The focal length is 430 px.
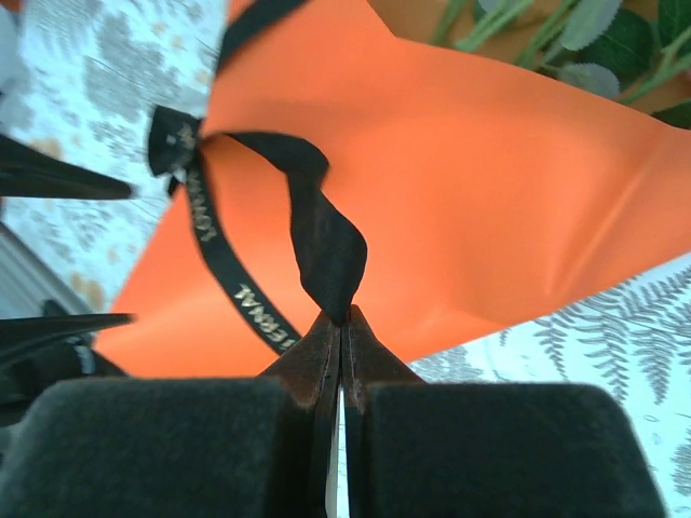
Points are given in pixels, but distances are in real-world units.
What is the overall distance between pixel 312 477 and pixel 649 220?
215 millimetres

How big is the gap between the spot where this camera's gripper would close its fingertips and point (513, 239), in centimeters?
12.6

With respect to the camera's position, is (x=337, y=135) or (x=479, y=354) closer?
(x=337, y=135)

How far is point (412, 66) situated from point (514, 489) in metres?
0.245

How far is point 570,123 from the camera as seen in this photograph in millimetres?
202

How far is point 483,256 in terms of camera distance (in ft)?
0.787

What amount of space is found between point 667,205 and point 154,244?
1.069 ft

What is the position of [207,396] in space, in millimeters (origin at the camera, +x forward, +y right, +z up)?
(34, -11, -11)

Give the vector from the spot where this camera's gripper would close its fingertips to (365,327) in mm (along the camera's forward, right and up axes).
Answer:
(-32, 7, 0)

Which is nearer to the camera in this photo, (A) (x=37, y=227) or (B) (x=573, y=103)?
(B) (x=573, y=103)

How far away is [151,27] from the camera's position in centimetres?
40.3

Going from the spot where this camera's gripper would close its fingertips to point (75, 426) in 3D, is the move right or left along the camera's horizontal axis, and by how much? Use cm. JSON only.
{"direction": "left", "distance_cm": 1.9}

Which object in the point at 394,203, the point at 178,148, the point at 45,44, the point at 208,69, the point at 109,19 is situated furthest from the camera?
the point at 45,44

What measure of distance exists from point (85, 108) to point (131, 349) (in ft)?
1.012

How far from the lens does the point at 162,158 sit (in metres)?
0.354

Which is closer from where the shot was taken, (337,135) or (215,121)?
(337,135)

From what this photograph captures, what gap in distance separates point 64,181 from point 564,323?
0.288m

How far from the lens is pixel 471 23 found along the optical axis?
0.831ft

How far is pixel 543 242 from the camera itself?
225mm

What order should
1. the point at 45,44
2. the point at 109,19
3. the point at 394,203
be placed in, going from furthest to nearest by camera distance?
the point at 45,44, the point at 109,19, the point at 394,203

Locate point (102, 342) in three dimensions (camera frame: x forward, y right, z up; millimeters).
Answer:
(331, -193, -67)

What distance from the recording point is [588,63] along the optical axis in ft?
0.682

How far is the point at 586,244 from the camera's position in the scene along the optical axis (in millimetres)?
217

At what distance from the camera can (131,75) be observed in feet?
1.402

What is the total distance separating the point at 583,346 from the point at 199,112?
14.23 inches

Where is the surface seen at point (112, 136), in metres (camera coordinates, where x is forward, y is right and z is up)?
(0.455, -0.254, 0.131)

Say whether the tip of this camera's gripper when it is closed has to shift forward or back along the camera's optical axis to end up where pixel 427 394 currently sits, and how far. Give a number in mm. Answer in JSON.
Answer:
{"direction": "back", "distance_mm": 115}
